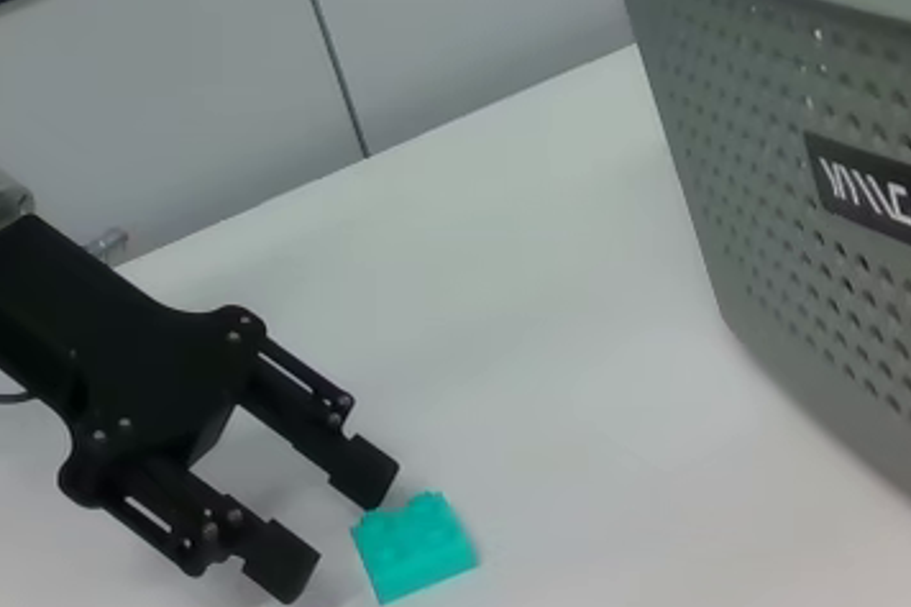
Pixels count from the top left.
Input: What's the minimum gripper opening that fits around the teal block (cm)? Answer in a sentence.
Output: I'd put it at 3 centimetres.
